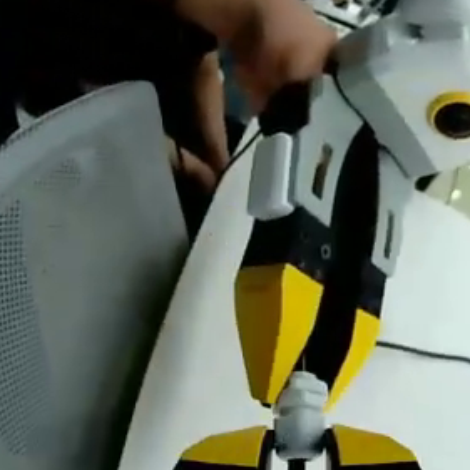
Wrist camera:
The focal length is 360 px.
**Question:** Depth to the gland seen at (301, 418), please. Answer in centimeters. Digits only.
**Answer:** 11.2

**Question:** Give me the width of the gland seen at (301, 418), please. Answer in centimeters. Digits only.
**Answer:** 1.8

